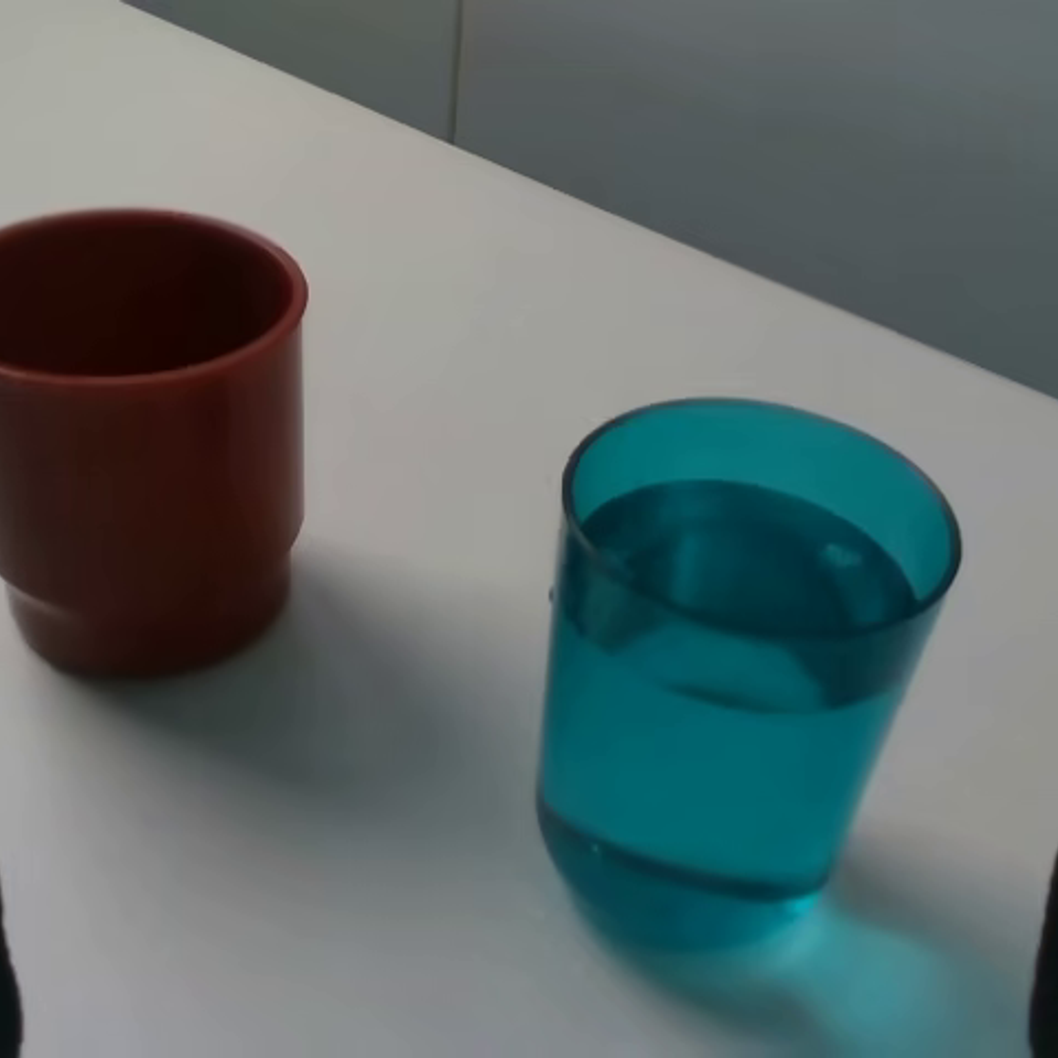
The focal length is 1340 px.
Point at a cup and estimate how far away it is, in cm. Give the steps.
Pixel: (739, 662)
Endpoints: (550, 654), (905, 688)
Size in the image = sqrt((905 - 550)^2 + (688 - 654)^2) = 357 px
Actual size: about 6.2 cm
Distance = focal length * actual size / size in the image = 1340 * 6.2 / 357 = 23.3 cm
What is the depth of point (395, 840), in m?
0.29
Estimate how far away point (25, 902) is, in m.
0.27
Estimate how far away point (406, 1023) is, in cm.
25.6
